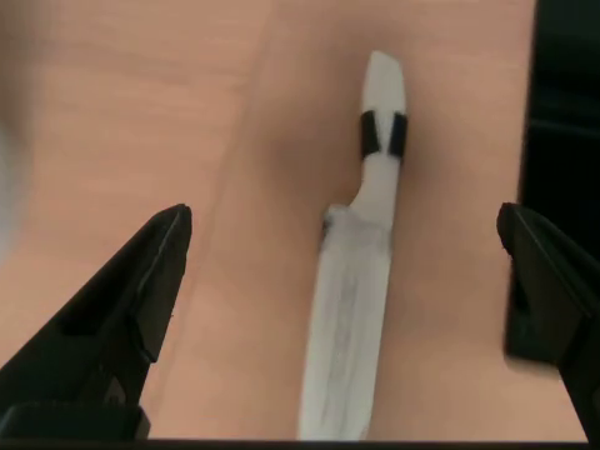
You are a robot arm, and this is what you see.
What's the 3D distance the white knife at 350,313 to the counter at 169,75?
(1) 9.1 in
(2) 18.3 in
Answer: 1
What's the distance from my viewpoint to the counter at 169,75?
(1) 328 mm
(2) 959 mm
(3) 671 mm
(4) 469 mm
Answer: 1
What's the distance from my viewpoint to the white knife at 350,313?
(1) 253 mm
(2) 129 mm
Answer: 1
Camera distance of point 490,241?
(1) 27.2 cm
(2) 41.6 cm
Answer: 1
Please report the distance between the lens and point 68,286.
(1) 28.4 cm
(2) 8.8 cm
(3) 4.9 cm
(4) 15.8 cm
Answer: 1
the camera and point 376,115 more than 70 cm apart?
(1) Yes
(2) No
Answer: 2
